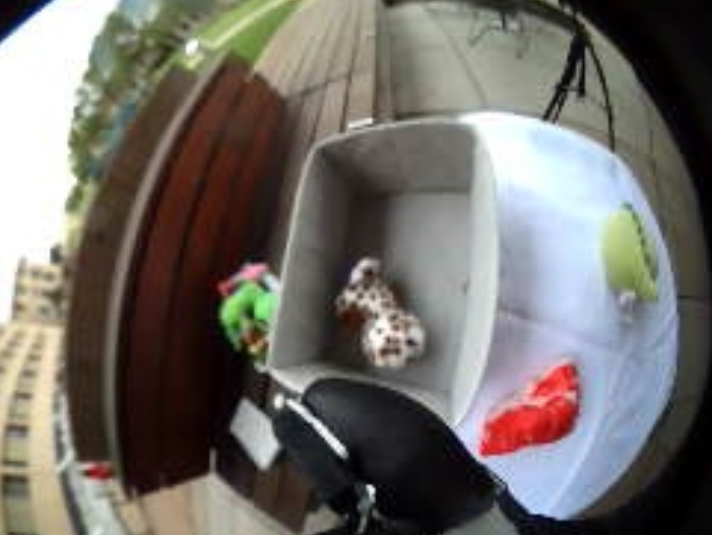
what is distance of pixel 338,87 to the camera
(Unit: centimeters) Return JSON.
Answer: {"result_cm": 112.9}
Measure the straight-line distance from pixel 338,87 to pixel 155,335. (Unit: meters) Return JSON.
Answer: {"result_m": 1.559}
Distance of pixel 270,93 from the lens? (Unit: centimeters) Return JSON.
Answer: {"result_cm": 112.1}
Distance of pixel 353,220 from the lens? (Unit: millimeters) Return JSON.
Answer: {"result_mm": 444}
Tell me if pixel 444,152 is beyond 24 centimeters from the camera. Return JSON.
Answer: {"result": true}
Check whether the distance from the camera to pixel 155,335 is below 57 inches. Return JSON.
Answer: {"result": true}
